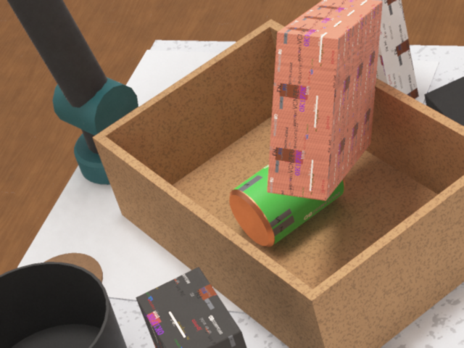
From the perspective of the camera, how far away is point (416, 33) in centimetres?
283.9

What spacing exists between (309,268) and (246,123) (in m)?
0.253

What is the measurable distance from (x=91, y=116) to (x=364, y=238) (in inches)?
13.56

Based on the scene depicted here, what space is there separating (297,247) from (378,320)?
0.178m

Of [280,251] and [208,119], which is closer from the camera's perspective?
[280,251]

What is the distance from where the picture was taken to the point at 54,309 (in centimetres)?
156.8

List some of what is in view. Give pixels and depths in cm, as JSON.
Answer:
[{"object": "box", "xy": [323, 96], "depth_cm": 137.2}]

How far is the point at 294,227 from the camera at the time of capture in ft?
5.184

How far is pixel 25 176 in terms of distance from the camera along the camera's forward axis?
2.785m

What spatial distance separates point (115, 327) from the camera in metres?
1.470

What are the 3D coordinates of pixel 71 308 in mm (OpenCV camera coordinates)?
(-171, 143, 1563)

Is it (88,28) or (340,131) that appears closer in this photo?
(340,131)

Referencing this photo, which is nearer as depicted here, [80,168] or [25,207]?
[80,168]

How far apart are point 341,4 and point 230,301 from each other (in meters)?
0.333

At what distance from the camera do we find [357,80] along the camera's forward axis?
4.823ft

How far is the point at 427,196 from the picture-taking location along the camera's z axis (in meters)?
1.601

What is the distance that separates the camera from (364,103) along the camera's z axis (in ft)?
5.010

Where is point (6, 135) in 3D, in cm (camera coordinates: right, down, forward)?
(-44.4, -7.5, 289.4)
